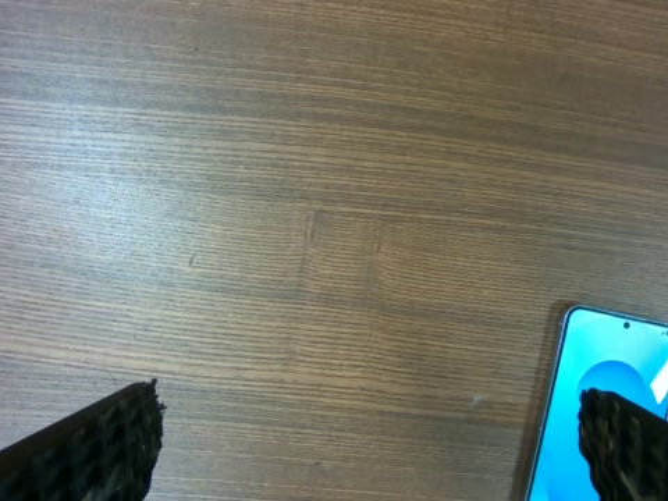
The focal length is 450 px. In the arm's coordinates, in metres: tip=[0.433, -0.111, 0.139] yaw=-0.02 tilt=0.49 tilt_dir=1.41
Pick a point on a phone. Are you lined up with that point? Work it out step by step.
Phone: at (621, 350)
Where the gripper would land: (356, 323)
Offset right in the picture ≈ 0.146 m
Offset up in the picture ≈ -0.014 m
Picture right, in the arm's axes = (cos(yaw), sin(yaw)) = (cos(-0.02), sin(-0.02)) = (1.000, -0.020)
Picture up, in the arm's axes = (-sin(yaw), cos(yaw)) = (0.020, 1.000)
Move = offset right × picture right + offset up × picture up = 0.146 × (1.000, -0.020) + (-0.014) × (0.020, 1.000) = (0.146, -0.017) m
Target = tip + move = (0.433, -0.111) + (0.146, -0.017) = (0.579, -0.128) m
Length of the move = √(0.146² + (-0.017)²) = 0.147 m
Lined up (within 0.02 m)? 0.147 ≥ 0.02, so no
